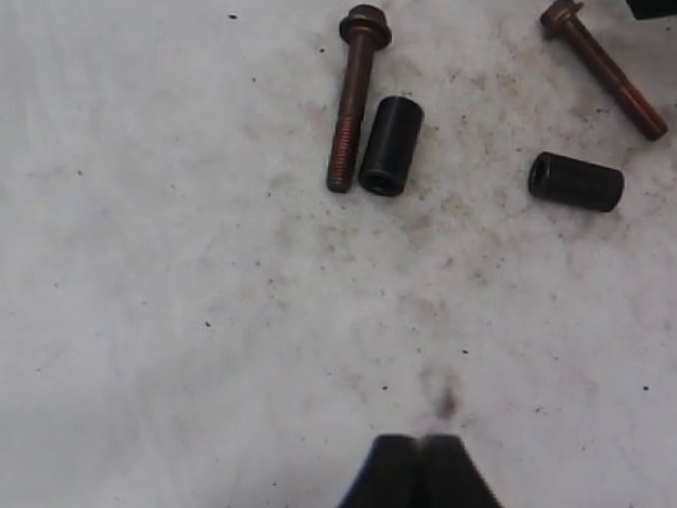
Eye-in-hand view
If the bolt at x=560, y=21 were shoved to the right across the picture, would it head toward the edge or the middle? the edge
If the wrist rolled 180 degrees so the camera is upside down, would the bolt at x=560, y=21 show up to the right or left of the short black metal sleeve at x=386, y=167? left
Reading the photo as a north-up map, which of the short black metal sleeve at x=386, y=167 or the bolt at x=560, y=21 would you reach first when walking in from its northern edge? the bolt
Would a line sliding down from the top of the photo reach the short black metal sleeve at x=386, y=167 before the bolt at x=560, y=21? no
